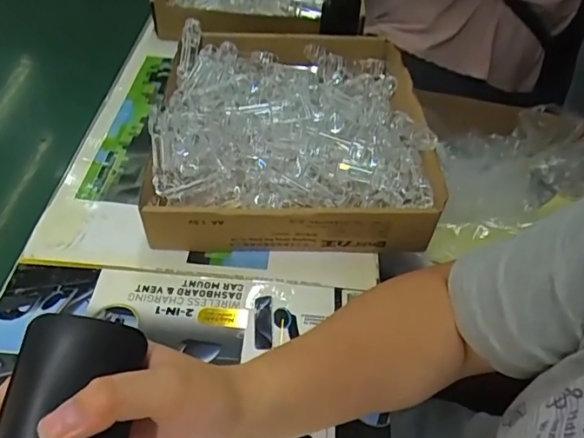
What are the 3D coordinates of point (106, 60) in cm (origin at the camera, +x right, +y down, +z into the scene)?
(-51.5, -44.0, 137.1)

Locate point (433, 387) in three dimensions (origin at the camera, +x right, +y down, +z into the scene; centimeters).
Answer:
(10.6, 12.6, 37.6)

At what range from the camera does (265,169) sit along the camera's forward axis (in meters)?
0.47

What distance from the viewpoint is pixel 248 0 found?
0.75m

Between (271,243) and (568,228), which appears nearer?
(568,228)

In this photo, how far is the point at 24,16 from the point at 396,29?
0.93m

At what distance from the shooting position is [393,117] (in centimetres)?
56.6

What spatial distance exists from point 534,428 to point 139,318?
0.31 metres

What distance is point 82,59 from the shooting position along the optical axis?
136.6cm

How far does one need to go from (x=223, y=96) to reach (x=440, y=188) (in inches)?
9.94

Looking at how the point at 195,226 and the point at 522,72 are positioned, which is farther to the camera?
the point at 522,72

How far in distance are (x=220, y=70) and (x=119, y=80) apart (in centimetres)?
15.1

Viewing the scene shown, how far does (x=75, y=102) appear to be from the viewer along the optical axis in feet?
4.78

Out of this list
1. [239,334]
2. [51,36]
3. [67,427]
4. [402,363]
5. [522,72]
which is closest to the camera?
[67,427]

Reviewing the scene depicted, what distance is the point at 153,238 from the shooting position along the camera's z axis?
46.5cm

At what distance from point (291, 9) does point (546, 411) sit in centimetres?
68.1

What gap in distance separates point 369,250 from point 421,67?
0.60 meters

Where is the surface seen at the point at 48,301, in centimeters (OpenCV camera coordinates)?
(-21.5, 7.2, 43.5)

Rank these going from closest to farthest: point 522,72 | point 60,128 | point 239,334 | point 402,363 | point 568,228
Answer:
point 568,228 < point 402,363 < point 239,334 < point 522,72 < point 60,128

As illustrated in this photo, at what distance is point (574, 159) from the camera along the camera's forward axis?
0.75 meters

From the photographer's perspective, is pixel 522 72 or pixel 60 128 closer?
pixel 522 72

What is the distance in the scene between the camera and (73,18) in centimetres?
126.0

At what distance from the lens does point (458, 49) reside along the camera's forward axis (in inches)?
34.60
